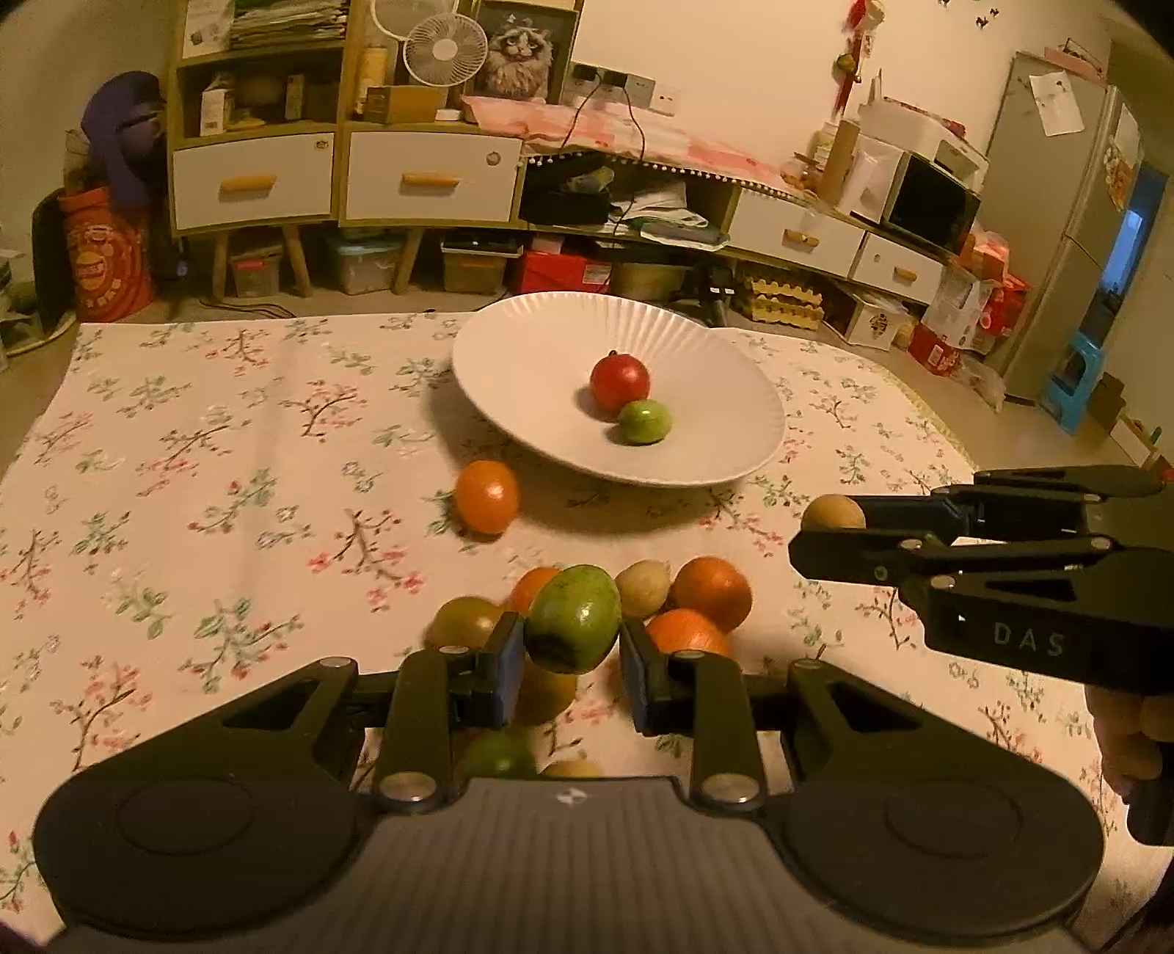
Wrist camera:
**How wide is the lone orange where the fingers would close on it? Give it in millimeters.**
32 mm

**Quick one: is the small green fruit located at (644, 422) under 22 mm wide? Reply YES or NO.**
NO

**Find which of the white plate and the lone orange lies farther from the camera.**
the white plate

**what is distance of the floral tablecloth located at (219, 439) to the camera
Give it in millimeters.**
269 mm

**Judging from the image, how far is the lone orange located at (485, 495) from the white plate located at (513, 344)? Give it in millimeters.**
139 mm

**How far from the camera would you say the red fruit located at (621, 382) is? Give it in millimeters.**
334 mm

